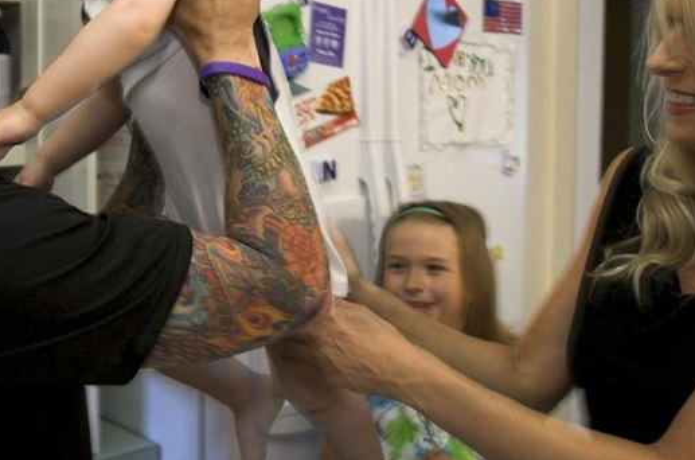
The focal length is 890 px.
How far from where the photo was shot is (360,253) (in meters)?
1.87

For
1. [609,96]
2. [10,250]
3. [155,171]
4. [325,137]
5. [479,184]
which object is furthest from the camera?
[609,96]

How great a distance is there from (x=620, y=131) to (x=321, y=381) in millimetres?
1997

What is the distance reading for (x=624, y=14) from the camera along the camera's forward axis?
263cm

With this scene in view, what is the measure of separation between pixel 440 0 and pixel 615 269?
121cm

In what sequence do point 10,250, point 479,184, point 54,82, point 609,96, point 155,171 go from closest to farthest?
1. point 10,250
2. point 54,82
3. point 155,171
4. point 479,184
5. point 609,96

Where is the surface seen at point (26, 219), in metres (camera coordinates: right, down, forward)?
(-0.26, -0.01, 0.71)

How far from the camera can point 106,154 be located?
1.81 metres

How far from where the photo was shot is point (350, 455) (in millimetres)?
1064

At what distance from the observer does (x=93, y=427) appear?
173cm

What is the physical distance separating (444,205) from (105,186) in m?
0.69

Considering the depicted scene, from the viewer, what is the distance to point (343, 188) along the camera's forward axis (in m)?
1.83

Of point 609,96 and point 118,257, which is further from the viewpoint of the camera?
point 609,96

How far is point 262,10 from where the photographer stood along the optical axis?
1618mm

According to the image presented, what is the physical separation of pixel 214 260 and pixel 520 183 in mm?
1756

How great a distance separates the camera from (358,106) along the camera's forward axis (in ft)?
6.07

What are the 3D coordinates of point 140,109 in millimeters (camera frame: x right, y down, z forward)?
(-222, -129, 941)

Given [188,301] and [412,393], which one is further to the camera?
[412,393]

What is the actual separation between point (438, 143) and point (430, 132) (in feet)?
0.14

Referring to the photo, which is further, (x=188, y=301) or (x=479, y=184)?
(x=479, y=184)

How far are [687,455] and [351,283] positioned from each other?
1.54 feet

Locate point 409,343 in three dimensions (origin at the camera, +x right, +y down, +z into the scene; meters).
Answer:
(0.06, 0.11, 0.90)

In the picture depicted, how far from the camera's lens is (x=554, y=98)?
8.57ft
